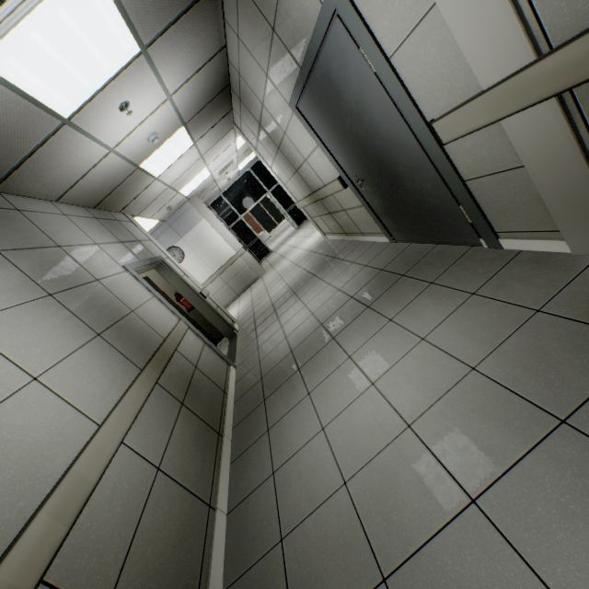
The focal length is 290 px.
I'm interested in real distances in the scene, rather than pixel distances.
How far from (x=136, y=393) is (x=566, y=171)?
3.12m

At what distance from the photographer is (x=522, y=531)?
1.07 meters

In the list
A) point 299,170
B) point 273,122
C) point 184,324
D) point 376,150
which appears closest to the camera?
point 376,150

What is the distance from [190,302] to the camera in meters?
5.90

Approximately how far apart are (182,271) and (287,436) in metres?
4.87

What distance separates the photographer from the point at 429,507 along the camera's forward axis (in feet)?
4.36

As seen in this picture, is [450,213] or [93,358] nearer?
[93,358]

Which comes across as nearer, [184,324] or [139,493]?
[139,493]

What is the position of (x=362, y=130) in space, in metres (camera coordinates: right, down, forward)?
(0.63, -1.52, 2.72)

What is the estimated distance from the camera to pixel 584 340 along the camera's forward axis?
141 cm

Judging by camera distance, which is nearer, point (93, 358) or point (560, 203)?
point (560, 203)

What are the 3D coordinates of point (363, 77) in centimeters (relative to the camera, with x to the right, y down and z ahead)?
(52, -163, 222)

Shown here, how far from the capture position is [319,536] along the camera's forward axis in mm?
1582

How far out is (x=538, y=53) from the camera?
1259 millimetres

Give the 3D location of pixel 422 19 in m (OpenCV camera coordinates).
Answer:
(0.68, -1.46, 1.57)

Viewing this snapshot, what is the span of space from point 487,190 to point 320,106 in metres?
1.86

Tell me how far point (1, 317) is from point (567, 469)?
3.08 metres

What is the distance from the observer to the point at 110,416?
1982 mm

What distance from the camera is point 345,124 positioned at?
9.45ft

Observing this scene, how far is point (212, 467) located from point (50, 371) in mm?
1442

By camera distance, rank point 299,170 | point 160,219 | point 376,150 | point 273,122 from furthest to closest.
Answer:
point 160,219 > point 299,170 > point 273,122 > point 376,150

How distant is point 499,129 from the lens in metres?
1.67

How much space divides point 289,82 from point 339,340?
2.82 m
